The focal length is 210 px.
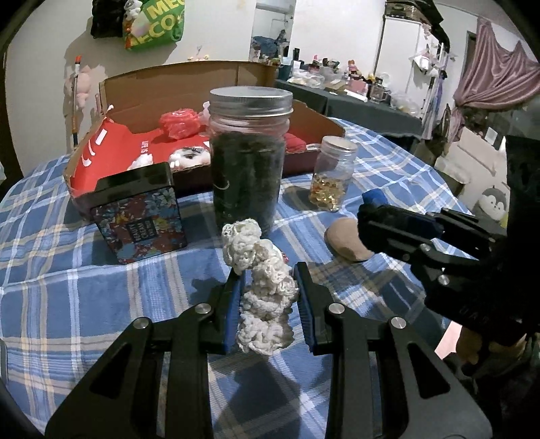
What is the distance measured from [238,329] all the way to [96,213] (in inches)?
4.75

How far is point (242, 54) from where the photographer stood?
40.55 inches

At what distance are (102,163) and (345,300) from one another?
332mm

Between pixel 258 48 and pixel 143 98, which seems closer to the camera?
pixel 143 98

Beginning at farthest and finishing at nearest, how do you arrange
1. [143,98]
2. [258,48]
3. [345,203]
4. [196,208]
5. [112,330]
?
1. [258,48]
2. [143,98]
3. [345,203]
4. [196,208]
5. [112,330]

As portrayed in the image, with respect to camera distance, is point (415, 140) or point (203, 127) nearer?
point (203, 127)

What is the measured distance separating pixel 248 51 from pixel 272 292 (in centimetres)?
144.1

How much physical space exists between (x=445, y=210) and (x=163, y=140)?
41.2cm

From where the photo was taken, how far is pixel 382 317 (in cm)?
14.0

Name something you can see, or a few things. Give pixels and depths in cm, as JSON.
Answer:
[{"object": "floral tin", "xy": [142, 216], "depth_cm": 13.3}, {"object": "red pouf", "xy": [179, 123], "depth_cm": 30.4}]

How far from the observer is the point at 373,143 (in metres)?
0.455

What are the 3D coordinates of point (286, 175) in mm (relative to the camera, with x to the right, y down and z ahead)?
(24, -53, 272)

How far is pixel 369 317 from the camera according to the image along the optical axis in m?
0.141

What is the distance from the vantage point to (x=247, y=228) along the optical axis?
10.9 cm

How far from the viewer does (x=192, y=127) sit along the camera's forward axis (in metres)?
0.325

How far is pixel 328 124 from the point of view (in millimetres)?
287

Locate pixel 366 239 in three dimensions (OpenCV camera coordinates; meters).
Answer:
(0.068, 0.016, 0.133)

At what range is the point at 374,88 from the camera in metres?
1.146
